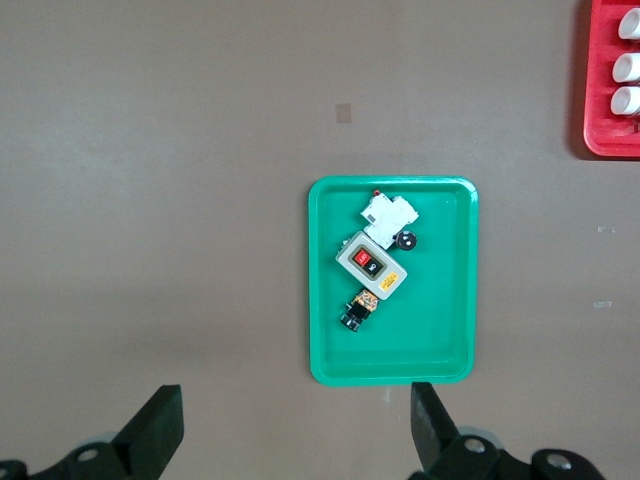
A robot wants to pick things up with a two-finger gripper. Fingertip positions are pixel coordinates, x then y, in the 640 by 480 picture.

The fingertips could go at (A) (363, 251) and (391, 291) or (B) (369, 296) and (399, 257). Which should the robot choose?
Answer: B

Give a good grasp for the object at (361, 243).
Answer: [[348, 277], [401, 259]]

